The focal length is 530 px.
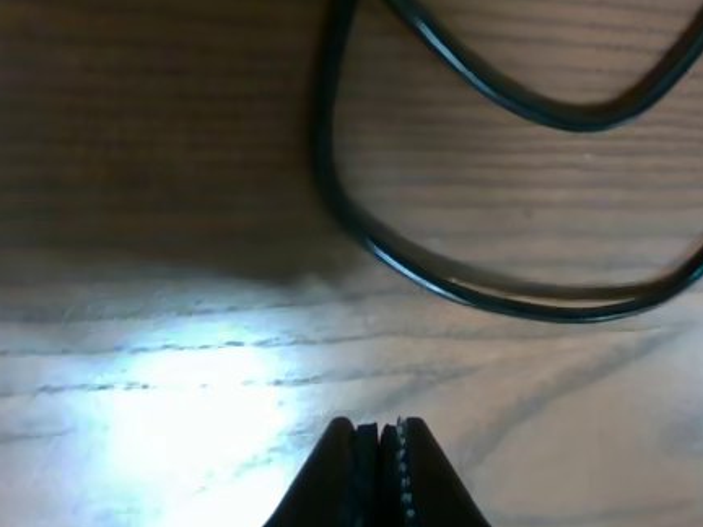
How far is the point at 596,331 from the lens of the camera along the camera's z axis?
0.498 ft

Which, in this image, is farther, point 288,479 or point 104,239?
point 288,479

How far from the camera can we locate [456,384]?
143 mm

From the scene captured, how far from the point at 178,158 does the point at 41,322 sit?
42 mm

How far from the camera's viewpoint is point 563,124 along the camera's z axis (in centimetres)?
12.4

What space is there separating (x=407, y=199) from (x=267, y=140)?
0.111ft

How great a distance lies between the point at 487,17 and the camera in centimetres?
11.1

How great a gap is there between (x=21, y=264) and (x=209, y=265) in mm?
34

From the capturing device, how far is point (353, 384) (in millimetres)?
133

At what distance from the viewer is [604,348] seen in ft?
0.511

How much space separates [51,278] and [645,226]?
0.146 m

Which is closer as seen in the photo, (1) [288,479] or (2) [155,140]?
(2) [155,140]

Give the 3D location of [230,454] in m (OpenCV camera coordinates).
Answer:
(-0.029, 0.046, 0.129)

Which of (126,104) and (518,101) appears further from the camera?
(518,101)

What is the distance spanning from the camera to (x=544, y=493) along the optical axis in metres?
0.170

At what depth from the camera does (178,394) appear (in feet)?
0.393

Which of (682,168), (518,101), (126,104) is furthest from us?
(682,168)

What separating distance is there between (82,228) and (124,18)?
3.9 cm

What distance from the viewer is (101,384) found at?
11.4 centimetres

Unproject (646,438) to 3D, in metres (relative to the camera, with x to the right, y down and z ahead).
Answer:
(0.102, 0.061, 0.177)

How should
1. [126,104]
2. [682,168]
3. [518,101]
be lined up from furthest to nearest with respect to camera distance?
[682,168] → [518,101] → [126,104]

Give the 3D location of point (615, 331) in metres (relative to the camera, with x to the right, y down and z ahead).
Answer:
(0.079, 0.020, 0.154)

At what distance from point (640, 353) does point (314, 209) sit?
11.6 cm
